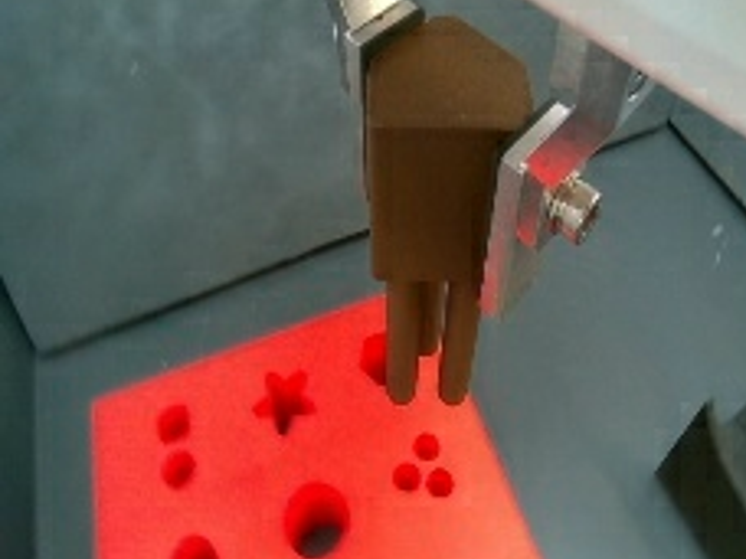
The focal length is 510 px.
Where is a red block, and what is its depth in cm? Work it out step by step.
Pixel: (289, 550)
Endpoints: (96, 521), (521, 521)
Apparent size = 521 - 96 = 425 px
Actual size: about 24.3 cm
Distance = focal length * actual size / apparent size = 510 * 24.3 / 425 = 29.2 cm
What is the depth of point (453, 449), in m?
0.320
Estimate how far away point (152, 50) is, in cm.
38.9
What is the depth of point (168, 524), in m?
0.289
